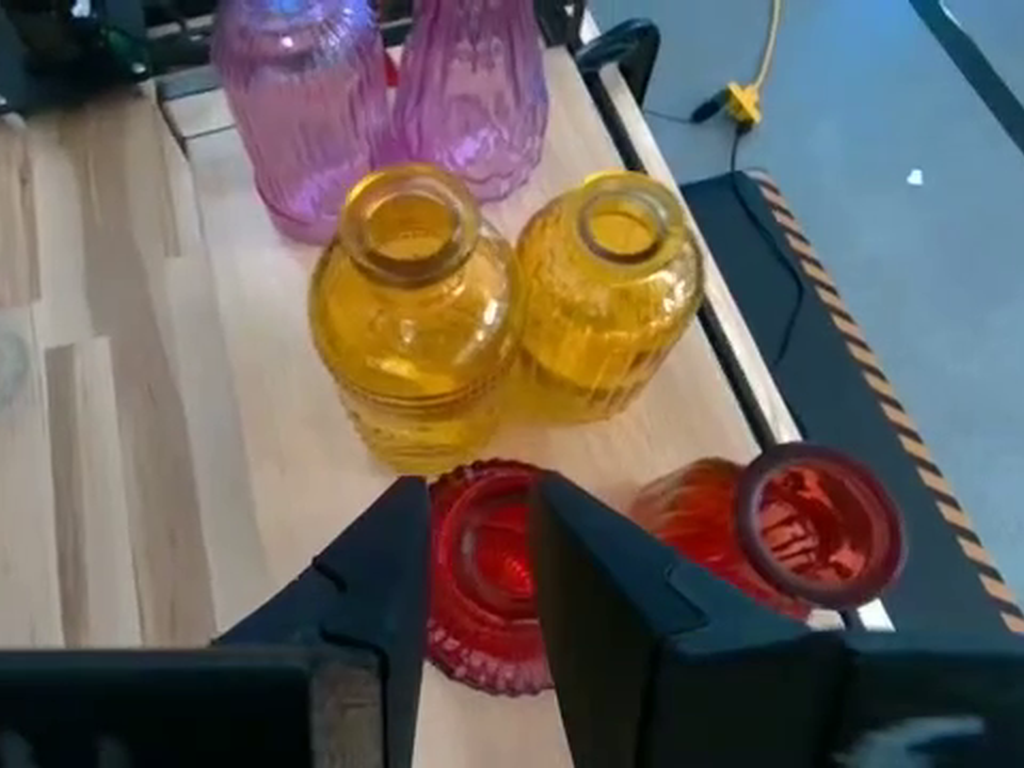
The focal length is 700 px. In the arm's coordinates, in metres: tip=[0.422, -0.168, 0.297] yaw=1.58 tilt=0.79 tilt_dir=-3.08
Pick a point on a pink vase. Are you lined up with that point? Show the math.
Pink vase: at (470, 114)
Going straight down, the gripper lands at: (462, 646)
Offset right in the picture ≈ 0.006 m
Offset up in the picture ≈ 0.182 m
Picture right, in the arm's axes = (cos(yaw), sin(yaw)) = (cos(1.58), sin(1.58)) = (-0.009, 1.000)
Picture up, in the arm's axes = (-sin(yaw), cos(yaw)) = (-1.000, -0.009)
Move = offset right × picture right + offset up × picture up = 0.006 × (-0.009, 1.000) + 0.182 × (-1.000, -0.009) = (-0.182, 0.004) m
Goal = tip + move = (0.422, -0.168) + (-0.182, 0.004) = (0.240, -0.164) m
Distance to move = √((-0.182)² + 0.004²) = 0.182 m
Lined up (within 0.02 m)? 0.182 ≥ 0.02, so no
